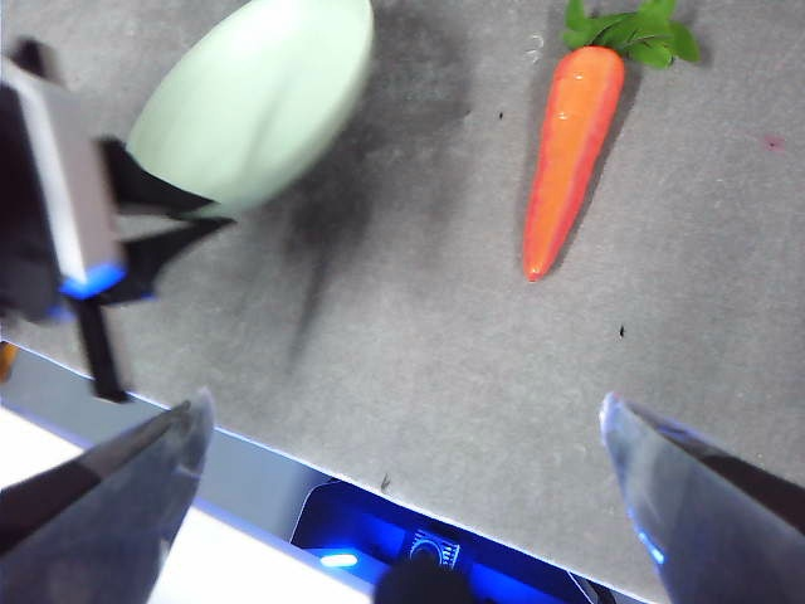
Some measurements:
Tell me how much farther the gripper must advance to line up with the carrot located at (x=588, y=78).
23.2 cm
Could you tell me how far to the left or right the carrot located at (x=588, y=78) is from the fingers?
10.0 cm to the right
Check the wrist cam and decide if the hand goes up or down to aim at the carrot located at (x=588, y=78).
up
